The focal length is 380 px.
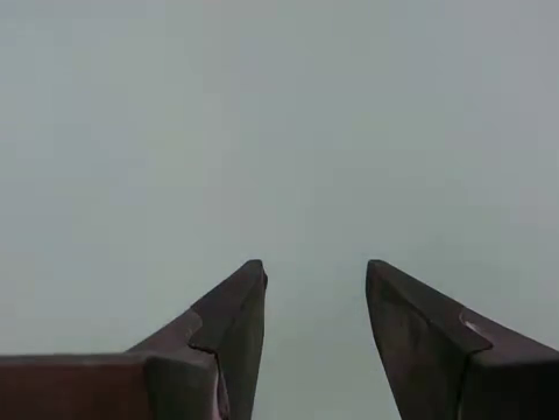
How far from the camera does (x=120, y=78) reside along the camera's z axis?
0.860 feet

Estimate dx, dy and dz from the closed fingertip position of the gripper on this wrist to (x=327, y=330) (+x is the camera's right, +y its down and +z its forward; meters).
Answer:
(0.017, 0.048, 0.103)

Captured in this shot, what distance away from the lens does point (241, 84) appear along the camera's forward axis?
0.255m

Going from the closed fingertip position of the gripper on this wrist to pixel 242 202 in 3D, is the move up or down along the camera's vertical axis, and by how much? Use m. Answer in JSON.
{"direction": "up", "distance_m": 0.025}

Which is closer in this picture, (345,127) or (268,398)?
(268,398)

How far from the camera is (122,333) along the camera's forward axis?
0.219 m

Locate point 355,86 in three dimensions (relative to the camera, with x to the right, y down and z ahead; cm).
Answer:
(5.0, -8.1, 24.9)

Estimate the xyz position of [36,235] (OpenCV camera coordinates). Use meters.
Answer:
(-0.154, 0.016, 0.237)

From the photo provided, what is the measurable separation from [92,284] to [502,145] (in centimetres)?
26.5

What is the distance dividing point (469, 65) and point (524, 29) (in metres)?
0.046

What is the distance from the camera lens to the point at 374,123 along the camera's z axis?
24.2 centimetres

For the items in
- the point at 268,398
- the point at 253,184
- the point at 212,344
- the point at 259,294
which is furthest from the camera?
the point at 253,184

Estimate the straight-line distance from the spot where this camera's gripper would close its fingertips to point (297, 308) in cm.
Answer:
11.3

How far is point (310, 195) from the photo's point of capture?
23.3 cm

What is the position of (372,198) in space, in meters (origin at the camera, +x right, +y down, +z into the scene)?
(0.056, -0.007, 0.230)

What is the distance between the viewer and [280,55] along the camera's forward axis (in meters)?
0.259

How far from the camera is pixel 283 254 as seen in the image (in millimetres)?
225

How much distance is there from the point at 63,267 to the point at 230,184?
11.5 cm

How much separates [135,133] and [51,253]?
0.092 m

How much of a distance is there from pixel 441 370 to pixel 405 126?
19.9cm

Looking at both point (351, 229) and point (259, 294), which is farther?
point (351, 229)

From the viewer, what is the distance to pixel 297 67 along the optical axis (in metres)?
0.256

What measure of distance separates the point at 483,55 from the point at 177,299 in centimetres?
25.0

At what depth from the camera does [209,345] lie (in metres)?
0.060

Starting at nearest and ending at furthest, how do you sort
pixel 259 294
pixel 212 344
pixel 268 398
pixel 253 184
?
pixel 212 344 < pixel 259 294 < pixel 268 398 < pixel 253 184

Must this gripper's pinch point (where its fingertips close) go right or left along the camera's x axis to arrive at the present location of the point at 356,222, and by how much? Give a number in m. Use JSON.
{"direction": "right", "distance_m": 0.036}

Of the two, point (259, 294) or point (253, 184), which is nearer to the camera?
point (259, 294)
